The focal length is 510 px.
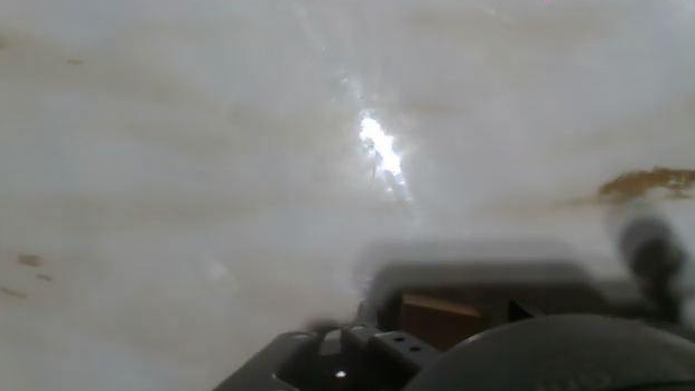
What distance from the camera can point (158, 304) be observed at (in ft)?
0.76

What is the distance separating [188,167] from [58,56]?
8.1cm

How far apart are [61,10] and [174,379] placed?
178 millimetres

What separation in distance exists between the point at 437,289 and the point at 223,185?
10.7 centimetres

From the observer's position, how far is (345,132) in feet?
0.76

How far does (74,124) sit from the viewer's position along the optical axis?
237 millimetres

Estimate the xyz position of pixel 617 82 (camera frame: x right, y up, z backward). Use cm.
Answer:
(12.0, 5.0, -22.5)

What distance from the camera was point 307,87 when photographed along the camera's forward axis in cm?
23.2

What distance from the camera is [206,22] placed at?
23.6 cm

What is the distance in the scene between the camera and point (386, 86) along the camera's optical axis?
0.756 feet

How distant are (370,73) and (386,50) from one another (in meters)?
0.01

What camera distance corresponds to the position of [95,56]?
0.782 ft

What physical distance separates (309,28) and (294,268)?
0.11 meters

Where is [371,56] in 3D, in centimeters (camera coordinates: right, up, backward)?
(1.1, 6.3, -23.1)

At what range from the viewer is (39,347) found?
232 mm

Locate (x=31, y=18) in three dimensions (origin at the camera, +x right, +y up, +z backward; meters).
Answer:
(-0.148, 0.083, -0.241)

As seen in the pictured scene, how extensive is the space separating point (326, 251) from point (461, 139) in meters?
0.08

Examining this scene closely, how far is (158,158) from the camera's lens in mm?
234
